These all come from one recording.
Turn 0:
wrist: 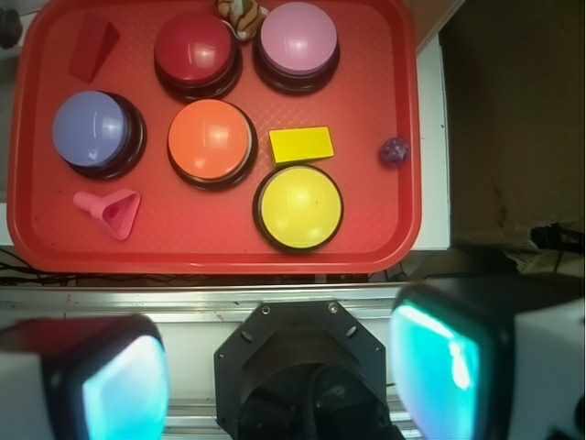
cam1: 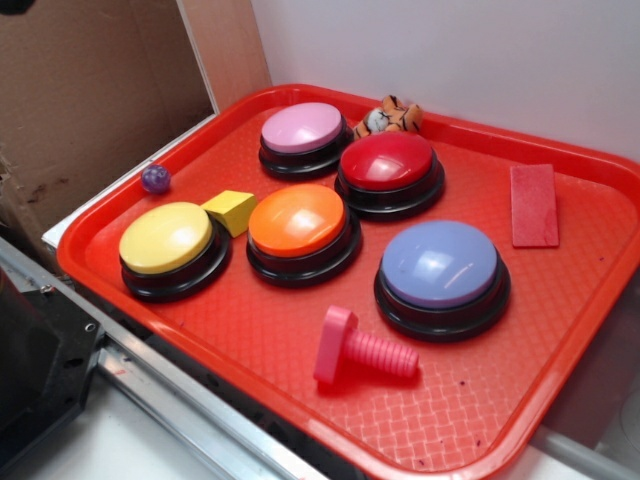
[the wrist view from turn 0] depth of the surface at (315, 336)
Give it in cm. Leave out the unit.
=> 24.0
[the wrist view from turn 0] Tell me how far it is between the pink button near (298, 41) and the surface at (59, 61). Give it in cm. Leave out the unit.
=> 24.8
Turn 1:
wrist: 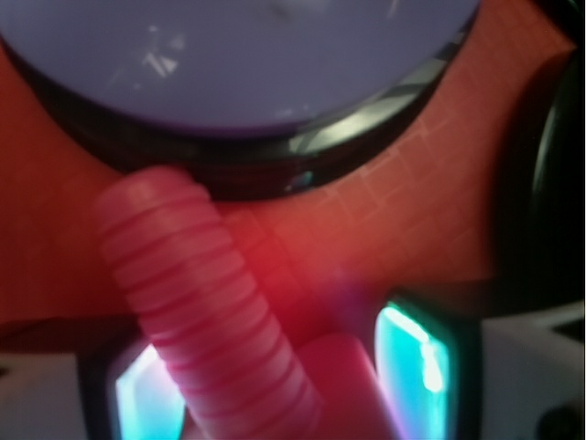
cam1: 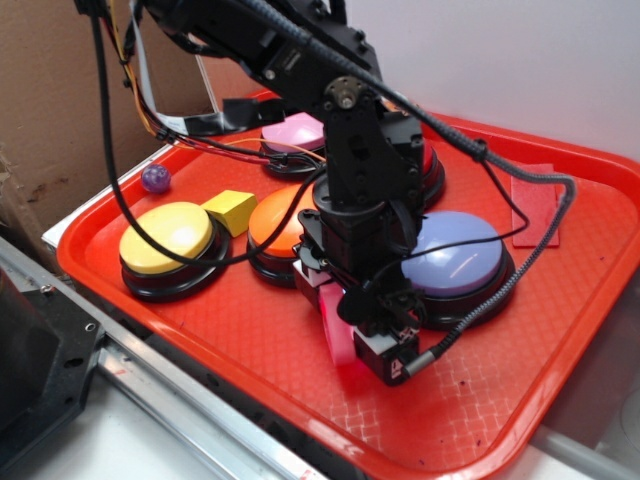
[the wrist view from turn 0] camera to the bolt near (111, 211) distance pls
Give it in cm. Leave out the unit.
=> 26.8
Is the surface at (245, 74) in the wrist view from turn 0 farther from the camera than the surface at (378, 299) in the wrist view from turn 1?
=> Yes.
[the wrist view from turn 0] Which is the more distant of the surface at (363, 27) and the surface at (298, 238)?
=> surface at (363, 27)
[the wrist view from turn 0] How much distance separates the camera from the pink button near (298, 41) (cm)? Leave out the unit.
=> 26.4
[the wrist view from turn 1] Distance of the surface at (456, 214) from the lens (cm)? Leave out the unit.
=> 6.6
